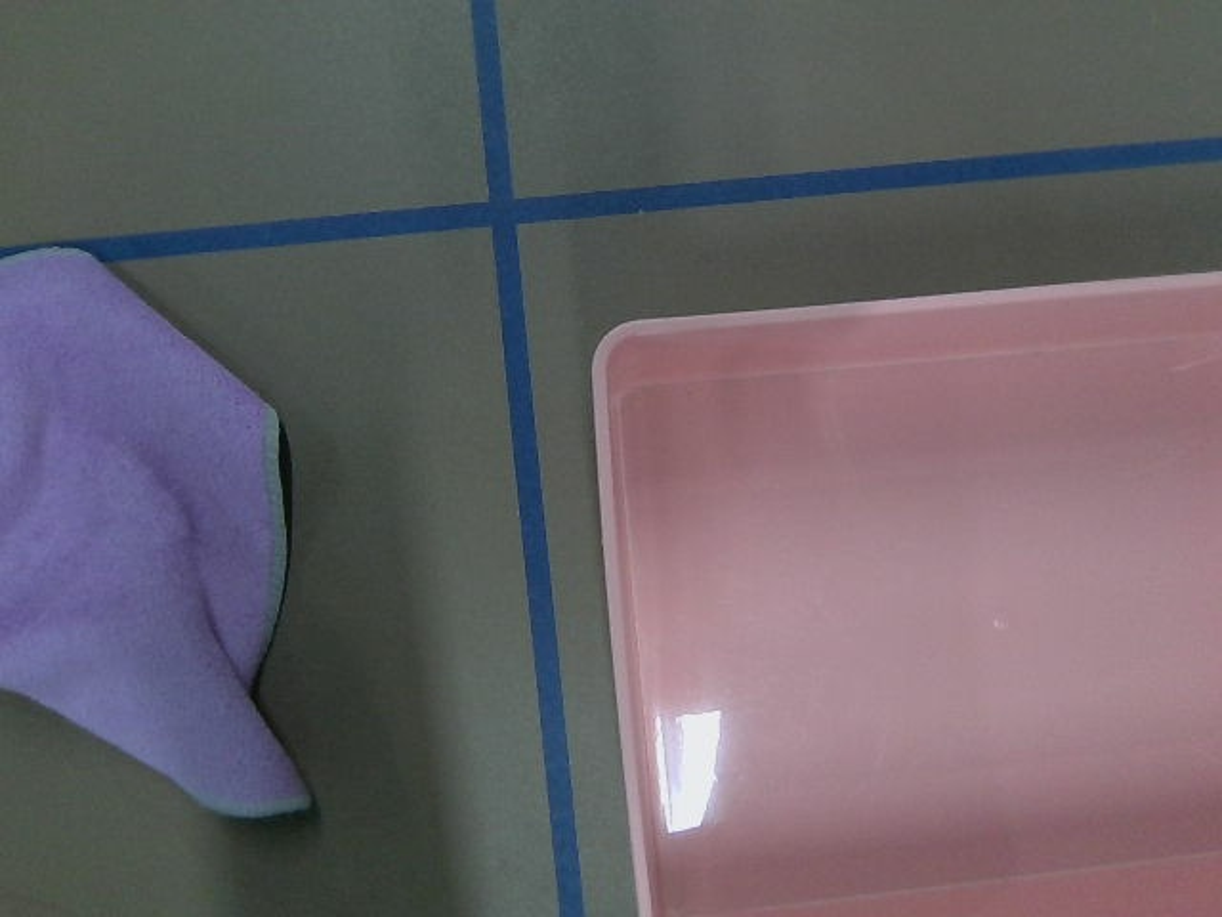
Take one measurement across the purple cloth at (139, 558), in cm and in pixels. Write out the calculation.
Real size ≈ 19.2 cm
Edges: (116, 280), (157, 771)
Size in pixels = sqrt((157 - 116)^2 + (771 - 280)^2) = 493 px
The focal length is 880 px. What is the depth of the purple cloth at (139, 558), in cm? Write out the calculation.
Distance from the camera = focal length * real size / size in pixels = 880 * 19.2 / 493 = 34.3 cm
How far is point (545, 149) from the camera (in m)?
0.368
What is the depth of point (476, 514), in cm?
36.5
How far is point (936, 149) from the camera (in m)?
0.375
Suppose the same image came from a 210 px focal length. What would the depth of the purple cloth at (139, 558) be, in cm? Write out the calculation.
Distance from the camera = focal length * real size / size in pixels = 210 * 19.2 / 493 = 8.2 cm
